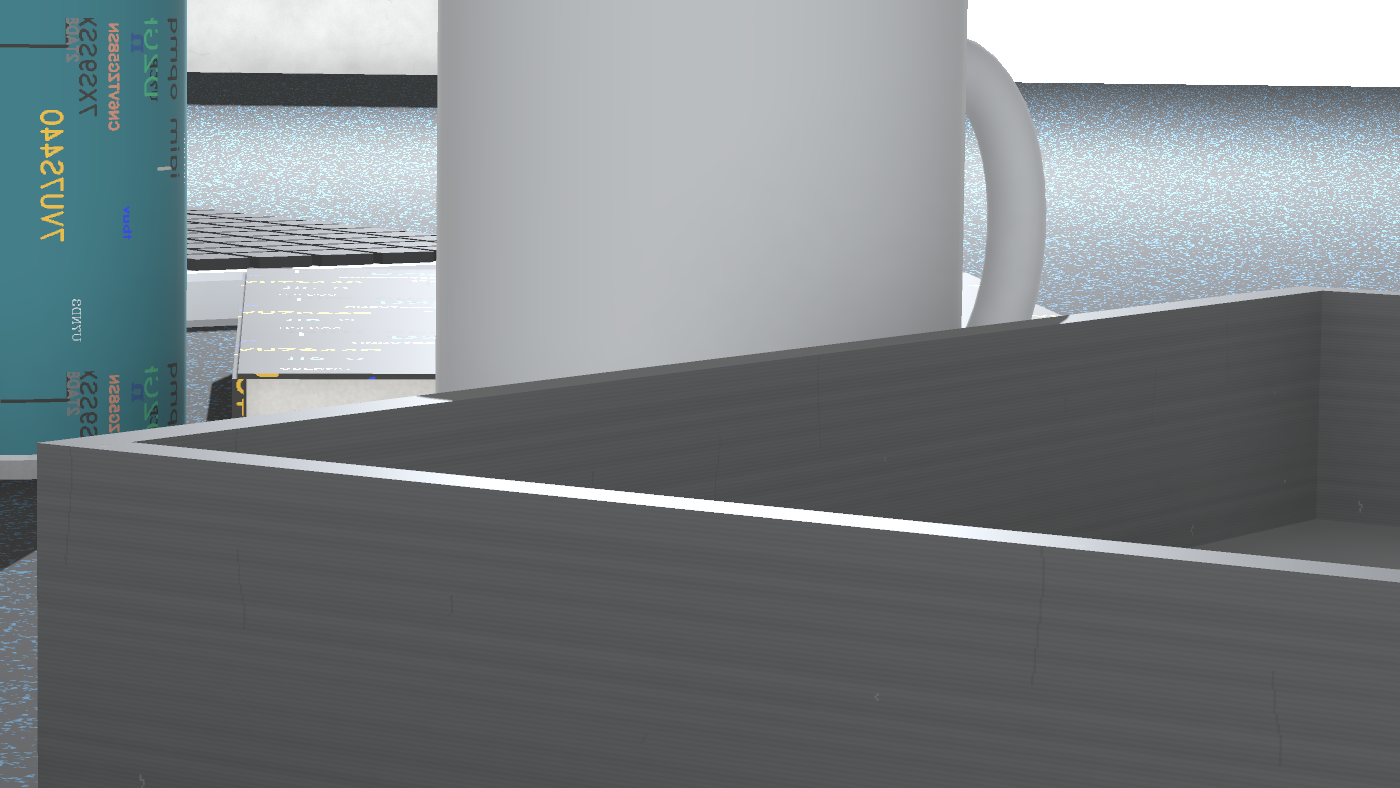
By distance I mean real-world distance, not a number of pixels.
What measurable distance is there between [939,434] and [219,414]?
0.304m

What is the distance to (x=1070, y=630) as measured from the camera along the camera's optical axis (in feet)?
1.261

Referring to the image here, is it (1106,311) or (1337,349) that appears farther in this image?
(1337,349)

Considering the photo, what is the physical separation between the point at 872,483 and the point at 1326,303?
14.3cm

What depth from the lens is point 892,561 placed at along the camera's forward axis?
395mm

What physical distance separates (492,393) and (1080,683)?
147 millimetres

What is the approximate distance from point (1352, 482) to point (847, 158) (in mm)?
132

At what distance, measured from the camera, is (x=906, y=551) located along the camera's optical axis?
39.4cm

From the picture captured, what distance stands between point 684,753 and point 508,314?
0.220m

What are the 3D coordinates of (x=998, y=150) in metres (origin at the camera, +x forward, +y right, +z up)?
(0.694, 0.050, 0.041)

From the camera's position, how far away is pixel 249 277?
941 mm

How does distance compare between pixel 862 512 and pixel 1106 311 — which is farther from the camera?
pixel 1106 311

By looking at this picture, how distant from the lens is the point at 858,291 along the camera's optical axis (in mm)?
619

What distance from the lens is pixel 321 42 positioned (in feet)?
11.594

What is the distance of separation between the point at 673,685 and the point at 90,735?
79mm

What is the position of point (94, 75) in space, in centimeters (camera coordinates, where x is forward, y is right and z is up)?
(75.4, -11.0, 5.8)

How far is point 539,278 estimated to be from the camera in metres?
0.619

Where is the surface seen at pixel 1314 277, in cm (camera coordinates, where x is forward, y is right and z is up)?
(131.0, 19.3, 3.7)

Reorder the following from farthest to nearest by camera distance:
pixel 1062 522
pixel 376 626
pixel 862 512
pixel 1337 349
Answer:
pixel 1337 349, pixel 1062 522, pixel 862 512, pixel 376 626

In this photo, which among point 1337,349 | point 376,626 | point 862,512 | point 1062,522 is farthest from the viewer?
point 1337,349

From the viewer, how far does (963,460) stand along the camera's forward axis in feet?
1.993

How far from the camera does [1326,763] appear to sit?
1.216 feet

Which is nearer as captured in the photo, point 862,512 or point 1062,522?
point 862,512
